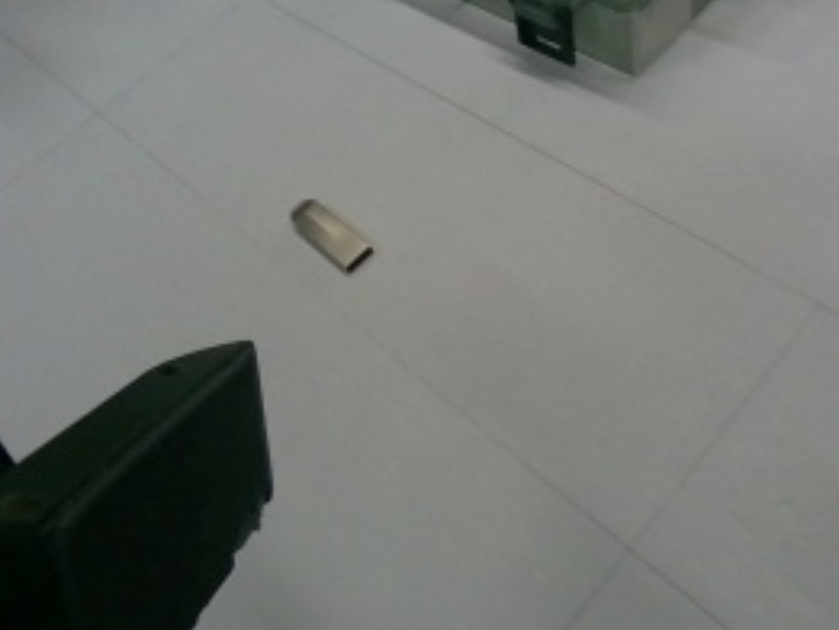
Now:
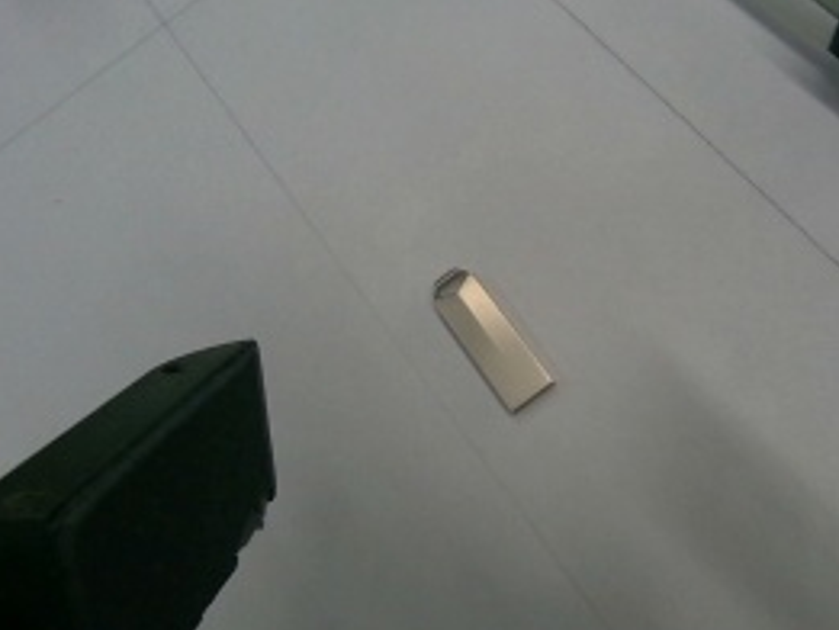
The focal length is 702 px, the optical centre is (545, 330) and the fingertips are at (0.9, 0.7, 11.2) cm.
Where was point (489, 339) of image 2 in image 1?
[328, 232]
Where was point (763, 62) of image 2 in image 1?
[489, 60]
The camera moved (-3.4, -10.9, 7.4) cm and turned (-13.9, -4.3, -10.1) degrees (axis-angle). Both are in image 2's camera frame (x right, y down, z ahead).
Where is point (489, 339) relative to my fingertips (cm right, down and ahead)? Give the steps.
Same point in image 1: (328, 232)
Lens distortion: small
Corrected for the turn = (328, 232) rotated by (13.9, 4.3, 10.1) degrees = (408, 18)
Shift in y = 18 - 339 = -321 px
Pixels from centre = 18 - 330 = -312 px
Depth = (focal length * move down - pixels from centre * move ahead) / shift = (702 * (-10.9) - (-312) * 7.4) / (-321) = (-7651.8 - (-2308.8)) / (-321) = -5343 / (-321) = 16.6 cm
Right of the camera = (x - centre x) * depth / focal length = (489 - 545) * 16.6 / 702 = -1.3 cm
Down from the camera = (y - centre y) * depth / focal length = (339 - 330) * 16.6 / 702 = 0.2 cm
From the fingertips = (right, down, depth) - fingertips = (-1.3, 0.2, 16.6) - (0.9, 0.7, 11.2) = (-2.2, -0.5, 5.4) cm
Between the fingers? no
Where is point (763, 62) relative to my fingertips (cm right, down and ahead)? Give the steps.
Same point in image 1: (489, 60)
Lens distortion: small
Corrected for the turn = (489, 60) rotated by (13.9, 4.3, 10.1) degrees = (609, -161)
Shift in y = -161 - 62 = -223 px
Pixels from centre = -161 - 330 = -491 px
Depth = (focal length * move down - pixels from centre * move ahead) / shift = (702 * (-10.9) - (-491) * 7.4) / (-223) = (-7651.8 - (-3633.4)) / (-223) = -4018.4 / (-223) = 18.0 cm
Right of the camera = (x - centre x) * depth / focal length = (763 - 545) * 18.0 / 702 = 5.6 cm
Down from the camera = (y - centre y) * depth / focal length = (62 - 330) * 18.0 / 702 = -6.9 cm
From the fingertips = (right, down, depth) - fingertips = (5.6, -6.9, 18.0) - (0.9, 0.7, 11.2) = (4.7, -7.6, 6.8) cm
Between the fingers? no
